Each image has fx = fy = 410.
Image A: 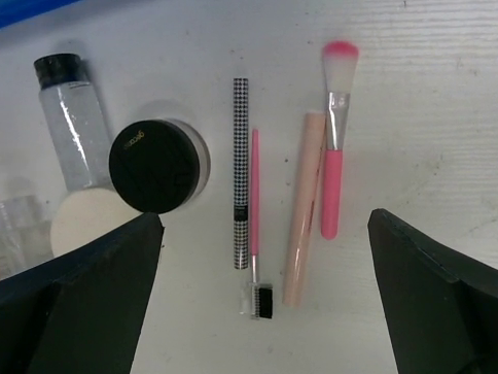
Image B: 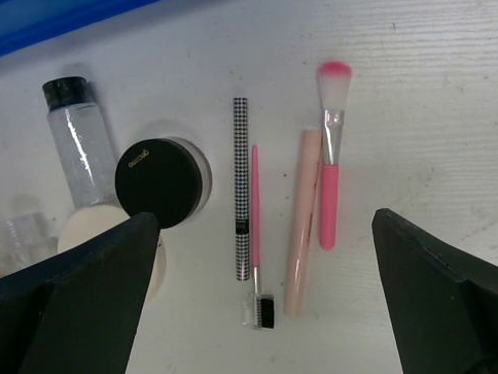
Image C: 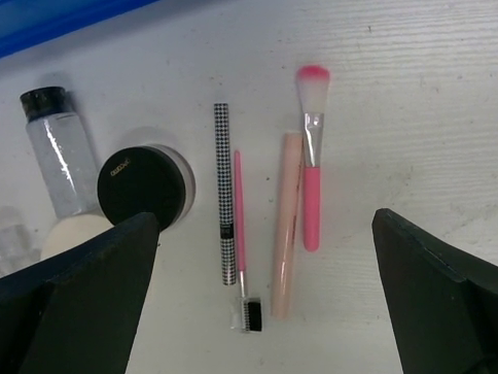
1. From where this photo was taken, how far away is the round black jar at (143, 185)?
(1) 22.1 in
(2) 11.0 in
(2)
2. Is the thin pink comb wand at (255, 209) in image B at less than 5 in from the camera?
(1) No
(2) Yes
(1)
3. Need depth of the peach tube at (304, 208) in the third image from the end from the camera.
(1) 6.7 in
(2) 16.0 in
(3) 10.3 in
(3)
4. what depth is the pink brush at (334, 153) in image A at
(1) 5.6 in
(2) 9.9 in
(2)
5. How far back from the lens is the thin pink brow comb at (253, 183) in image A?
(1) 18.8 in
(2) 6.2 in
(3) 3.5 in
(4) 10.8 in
(4)
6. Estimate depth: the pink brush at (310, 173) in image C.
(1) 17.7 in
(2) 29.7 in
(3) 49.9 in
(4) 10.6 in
(4)
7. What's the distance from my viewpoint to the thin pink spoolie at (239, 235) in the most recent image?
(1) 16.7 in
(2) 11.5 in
(2)
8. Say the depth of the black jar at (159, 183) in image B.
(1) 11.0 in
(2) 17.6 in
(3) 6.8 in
(1)
